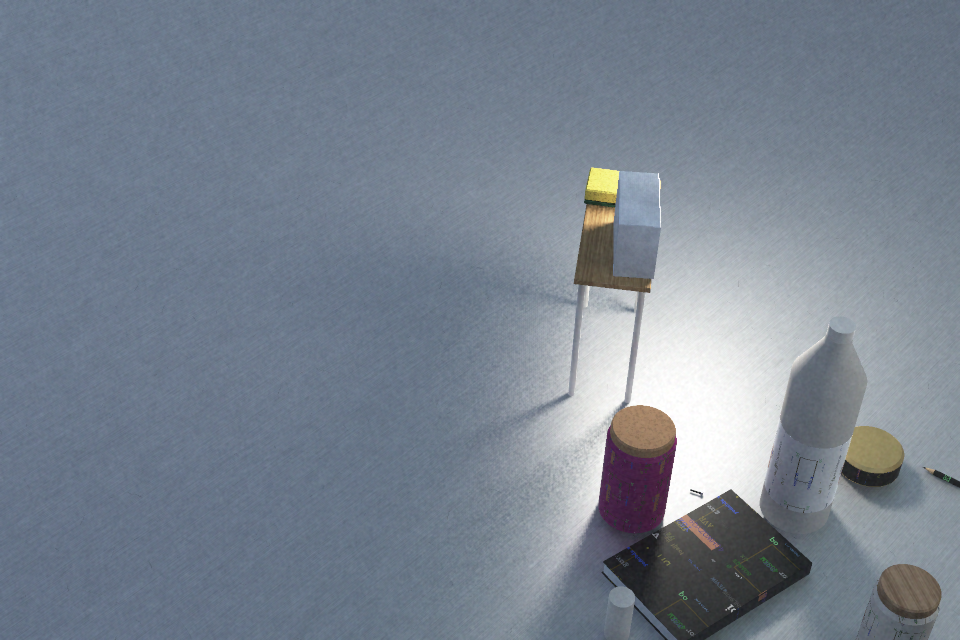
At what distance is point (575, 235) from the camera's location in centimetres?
217.1

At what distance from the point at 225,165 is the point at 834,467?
45.63 inches

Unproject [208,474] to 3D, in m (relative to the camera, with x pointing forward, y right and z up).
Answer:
(1.766, -0.352, -0.200)

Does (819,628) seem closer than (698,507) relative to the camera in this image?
Yes

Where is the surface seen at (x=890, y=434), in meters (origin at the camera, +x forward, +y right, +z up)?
(1.804, 0.543, -0.151)

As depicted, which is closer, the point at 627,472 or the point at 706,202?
the point at 627,472

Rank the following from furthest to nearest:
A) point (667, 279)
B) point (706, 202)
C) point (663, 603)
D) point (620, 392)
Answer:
point (706, 202) → point (667, 279) → point (620, 392) → point (663, 603)

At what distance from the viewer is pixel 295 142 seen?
2350 millimetres

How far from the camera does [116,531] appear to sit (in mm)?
1691

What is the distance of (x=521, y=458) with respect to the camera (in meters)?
1.80

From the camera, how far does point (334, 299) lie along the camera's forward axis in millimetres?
2037

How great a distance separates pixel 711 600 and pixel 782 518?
167mm

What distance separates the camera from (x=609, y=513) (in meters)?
1.70

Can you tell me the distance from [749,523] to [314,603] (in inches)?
21.44

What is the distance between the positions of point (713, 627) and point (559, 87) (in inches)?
47.96

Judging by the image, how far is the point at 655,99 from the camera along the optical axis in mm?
2486

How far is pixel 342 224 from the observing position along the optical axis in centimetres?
217.7
